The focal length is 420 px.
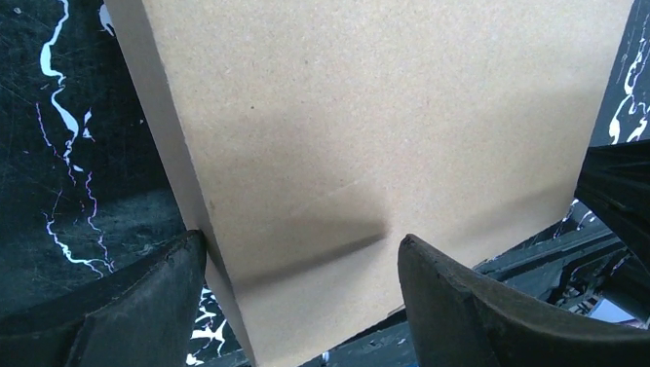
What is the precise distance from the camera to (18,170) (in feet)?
0.455

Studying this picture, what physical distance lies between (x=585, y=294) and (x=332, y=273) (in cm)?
45.9

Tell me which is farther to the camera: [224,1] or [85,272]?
[85,272]

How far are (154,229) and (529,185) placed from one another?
175 mm

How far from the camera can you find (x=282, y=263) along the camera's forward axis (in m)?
0.140

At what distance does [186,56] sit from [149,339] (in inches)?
2.59

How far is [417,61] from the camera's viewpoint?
134 mm

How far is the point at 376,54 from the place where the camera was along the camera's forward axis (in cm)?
12.5

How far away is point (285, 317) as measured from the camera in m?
0.153

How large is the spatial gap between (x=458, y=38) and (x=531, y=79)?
0.049 m

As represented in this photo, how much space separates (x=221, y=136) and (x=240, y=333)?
83mm

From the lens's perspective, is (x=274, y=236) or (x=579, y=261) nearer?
(x=274, y=236)

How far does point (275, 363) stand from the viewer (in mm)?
161

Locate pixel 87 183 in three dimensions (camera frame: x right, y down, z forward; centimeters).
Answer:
(-8.9, 0.0, 15.3)

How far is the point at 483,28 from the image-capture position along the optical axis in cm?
14.3

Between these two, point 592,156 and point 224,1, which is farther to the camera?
point 592,156

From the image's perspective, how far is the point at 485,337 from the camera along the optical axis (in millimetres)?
79

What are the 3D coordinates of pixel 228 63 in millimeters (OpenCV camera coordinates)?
(-24, -29, 102)

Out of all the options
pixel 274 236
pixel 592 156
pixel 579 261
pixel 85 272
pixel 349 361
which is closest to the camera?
pixel 274 236

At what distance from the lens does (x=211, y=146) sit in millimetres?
109

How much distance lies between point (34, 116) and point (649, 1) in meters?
0.367

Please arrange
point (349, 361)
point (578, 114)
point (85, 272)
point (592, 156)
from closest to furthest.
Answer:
point (85, 272)
point (578, 114)
point (592, 156)
point (349, 361)

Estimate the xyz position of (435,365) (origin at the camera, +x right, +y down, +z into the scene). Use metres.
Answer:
(0.028, 0.047, 0.109)
